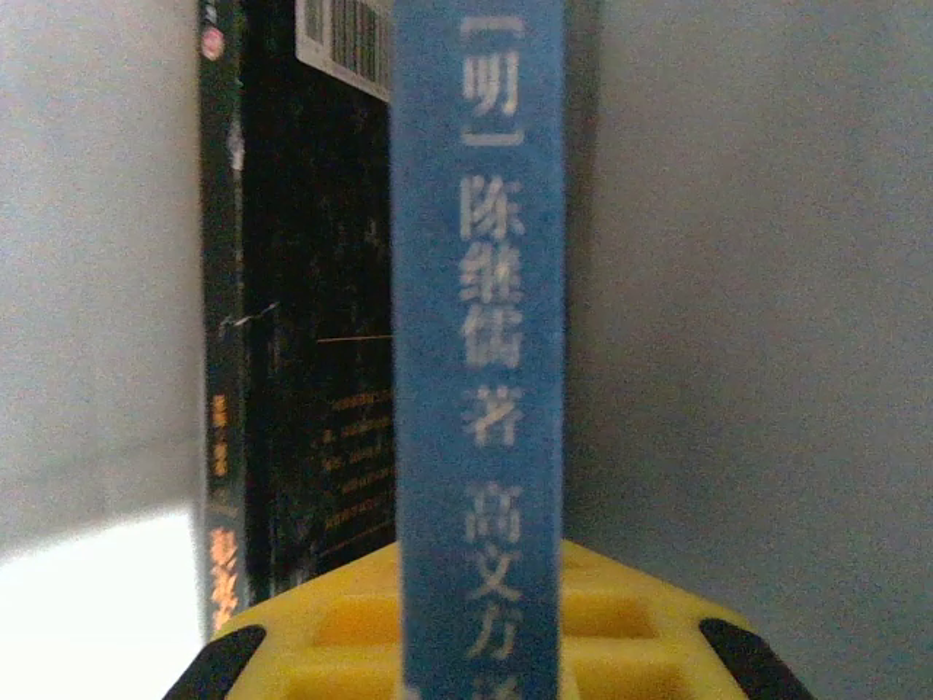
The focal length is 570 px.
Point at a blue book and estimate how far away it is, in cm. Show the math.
Pixel: (477, 86)
Opposite edges: (394, 349), (563, 349)
Span in the image = 563 - 394 = 169 px
True span ≈ 1.4 cm
Distance = focal length × true span / span in the image = 570 × 1.4 / 169 = 4.7 cm
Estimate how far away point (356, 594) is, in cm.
7.1
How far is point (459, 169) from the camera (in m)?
0.046
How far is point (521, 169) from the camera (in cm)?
4.6
